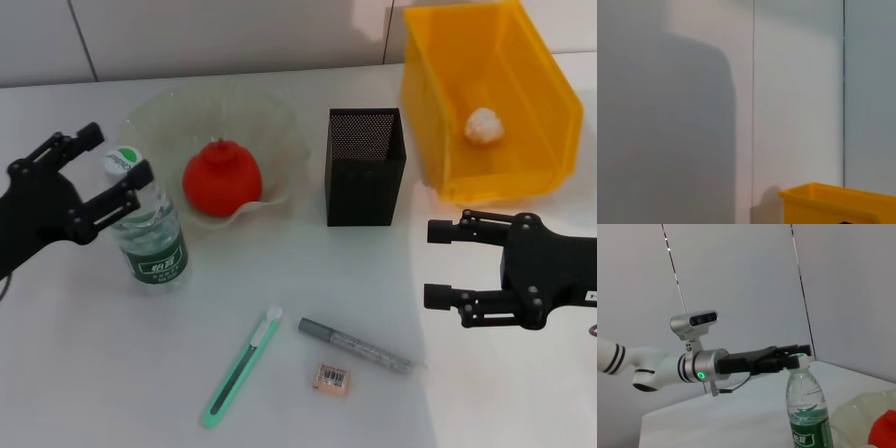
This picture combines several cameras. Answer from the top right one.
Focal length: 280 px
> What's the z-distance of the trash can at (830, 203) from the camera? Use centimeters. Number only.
48.8
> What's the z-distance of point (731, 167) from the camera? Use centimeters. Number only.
57.5
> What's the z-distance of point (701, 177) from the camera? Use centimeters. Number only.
52.6
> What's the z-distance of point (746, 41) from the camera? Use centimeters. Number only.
60.6
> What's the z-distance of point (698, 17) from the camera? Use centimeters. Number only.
52.6
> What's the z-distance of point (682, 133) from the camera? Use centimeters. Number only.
49.8
